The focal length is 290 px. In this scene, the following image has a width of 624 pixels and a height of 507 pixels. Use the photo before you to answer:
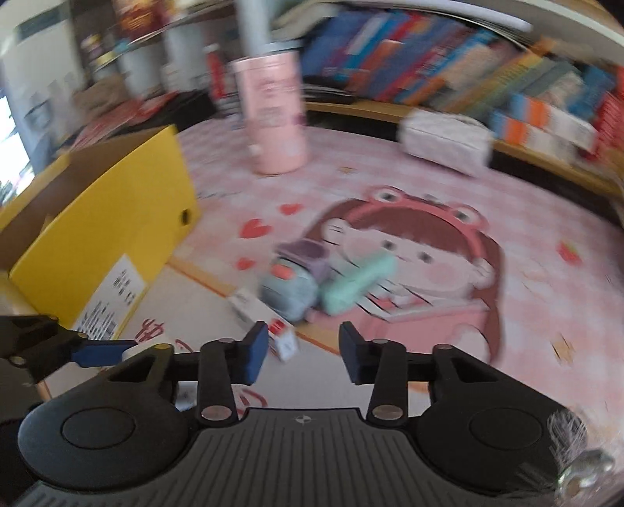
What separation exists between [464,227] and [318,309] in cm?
18.2

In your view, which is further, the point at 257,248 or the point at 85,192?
the point at 257,248

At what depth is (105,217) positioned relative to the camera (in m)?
0.197

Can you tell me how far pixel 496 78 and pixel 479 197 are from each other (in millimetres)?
235

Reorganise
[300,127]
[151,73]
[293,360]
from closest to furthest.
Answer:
[293,360]
[300,127]
[151,73]

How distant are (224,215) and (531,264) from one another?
343mm

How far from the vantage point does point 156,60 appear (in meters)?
0.924

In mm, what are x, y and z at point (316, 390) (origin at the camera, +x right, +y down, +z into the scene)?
(10, 86, 177)

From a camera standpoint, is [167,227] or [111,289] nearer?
[111,289]

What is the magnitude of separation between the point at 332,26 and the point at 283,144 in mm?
320

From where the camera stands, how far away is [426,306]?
212 millimetres

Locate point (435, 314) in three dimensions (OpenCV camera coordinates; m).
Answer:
(0.105, 0.043, 0.206)

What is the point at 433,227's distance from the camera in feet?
0.909

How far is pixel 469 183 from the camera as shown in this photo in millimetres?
331

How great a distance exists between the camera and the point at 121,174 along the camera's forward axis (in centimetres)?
20.7

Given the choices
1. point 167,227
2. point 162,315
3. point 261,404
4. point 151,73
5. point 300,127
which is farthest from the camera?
point 151,73

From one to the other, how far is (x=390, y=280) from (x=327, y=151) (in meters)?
0.265

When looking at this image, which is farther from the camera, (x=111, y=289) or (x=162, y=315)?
(x=162, y=315)

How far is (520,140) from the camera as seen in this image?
1.059 ft

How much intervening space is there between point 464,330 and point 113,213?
11.65 inches

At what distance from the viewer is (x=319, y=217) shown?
308mm

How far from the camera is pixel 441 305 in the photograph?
0.692 ft

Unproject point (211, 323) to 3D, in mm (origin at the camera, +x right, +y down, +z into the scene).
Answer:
(-72, 52, 224)
